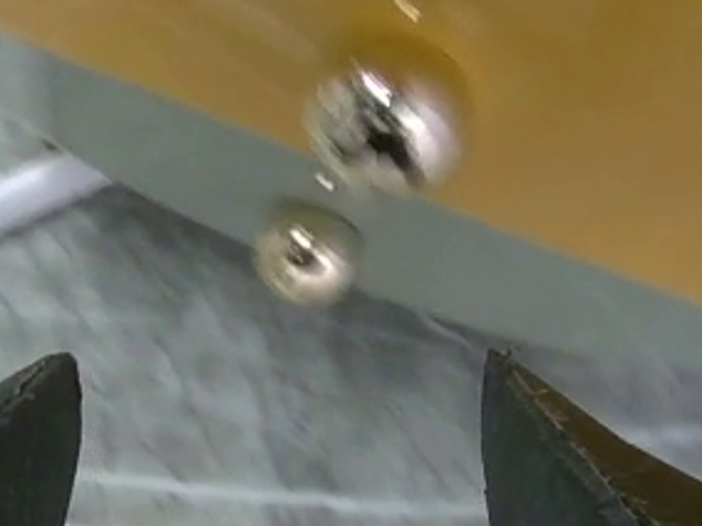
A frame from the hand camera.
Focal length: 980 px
Depth-wise, pixel (x=162, y=90) or pixel (x=271, y=517): which comes first?
pixel (x=162, y=90)

Need depth of pixel (x=241, y=157) from the camera.
195 mm

am i right that pixel (x=621, y=341) is further from camera than pixel (x=321, y=31)
yes

i need the depth for pixel (x=417, y=75)
130 mm

Estimate how far from the lens pixel (x=83, y=142) is.
217 mm

